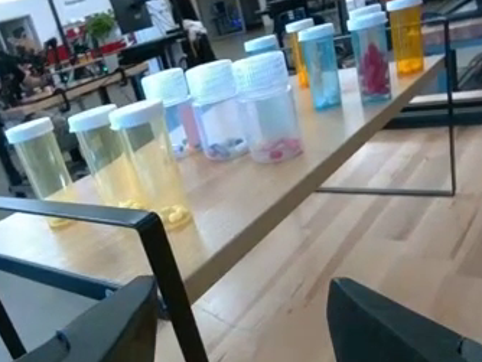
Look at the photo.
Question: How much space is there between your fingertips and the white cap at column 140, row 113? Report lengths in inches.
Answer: 5.6 in

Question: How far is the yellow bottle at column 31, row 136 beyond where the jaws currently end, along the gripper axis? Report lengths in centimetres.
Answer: 17.4 cm

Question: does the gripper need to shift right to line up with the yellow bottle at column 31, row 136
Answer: No

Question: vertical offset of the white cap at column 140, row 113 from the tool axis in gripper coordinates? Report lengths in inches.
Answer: Up by 1.0 in

